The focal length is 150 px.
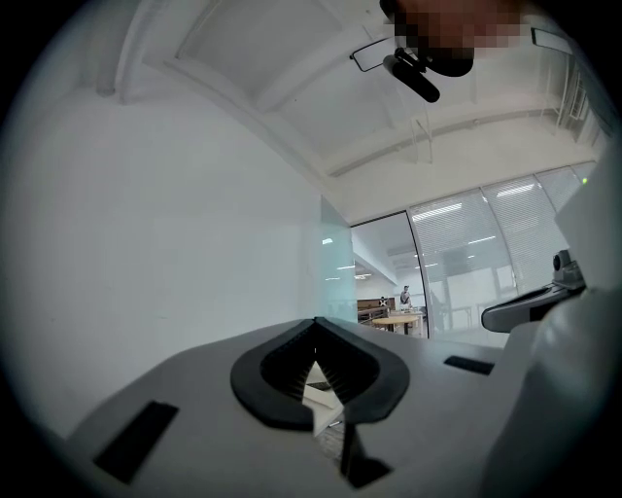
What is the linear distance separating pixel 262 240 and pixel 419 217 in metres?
1.94

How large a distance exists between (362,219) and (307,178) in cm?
106.9

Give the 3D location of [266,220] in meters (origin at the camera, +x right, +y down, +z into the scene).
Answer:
(-0.341, -0.209, 1.069)

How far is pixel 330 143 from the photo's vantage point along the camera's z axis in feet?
7.04

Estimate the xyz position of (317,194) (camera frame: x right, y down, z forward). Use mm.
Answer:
(67, -690, 1808)

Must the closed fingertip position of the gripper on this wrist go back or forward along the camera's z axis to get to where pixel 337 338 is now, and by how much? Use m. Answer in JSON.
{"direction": "back", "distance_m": 0.036}

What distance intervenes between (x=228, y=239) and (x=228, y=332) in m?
0.53

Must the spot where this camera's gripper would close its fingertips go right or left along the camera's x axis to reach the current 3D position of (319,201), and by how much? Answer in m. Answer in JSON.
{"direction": "right", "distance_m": 0.082}

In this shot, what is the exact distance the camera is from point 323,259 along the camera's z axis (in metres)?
1.50

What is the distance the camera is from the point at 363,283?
6177 mm

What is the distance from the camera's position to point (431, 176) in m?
1.64

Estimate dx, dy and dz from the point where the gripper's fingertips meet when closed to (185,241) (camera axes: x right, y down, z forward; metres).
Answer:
(-0.644, -0.085, 0.491)

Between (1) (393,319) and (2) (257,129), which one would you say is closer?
(2) (257,129)

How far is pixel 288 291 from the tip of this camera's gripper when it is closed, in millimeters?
1037

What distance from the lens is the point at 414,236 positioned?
1.68 meters

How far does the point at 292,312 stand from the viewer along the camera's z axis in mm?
1070

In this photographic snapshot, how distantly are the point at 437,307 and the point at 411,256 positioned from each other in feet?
14.99

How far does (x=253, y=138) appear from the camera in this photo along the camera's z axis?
109.4cm

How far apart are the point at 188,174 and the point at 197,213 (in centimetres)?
25.0

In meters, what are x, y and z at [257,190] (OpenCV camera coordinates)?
(-0.423, -0.446, 1.048)

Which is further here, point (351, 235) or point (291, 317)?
point (351, 235)

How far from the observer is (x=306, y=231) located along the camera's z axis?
57.13 inches

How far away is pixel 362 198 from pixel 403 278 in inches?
175.80

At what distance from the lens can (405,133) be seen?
1.70m

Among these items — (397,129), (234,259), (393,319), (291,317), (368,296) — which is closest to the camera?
(234,259)

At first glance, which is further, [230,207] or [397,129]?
[397,129]

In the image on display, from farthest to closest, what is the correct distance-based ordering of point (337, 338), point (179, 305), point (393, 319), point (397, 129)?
point (393, 319) → point (397, 129) → point (179, 305) → point (337, 338)
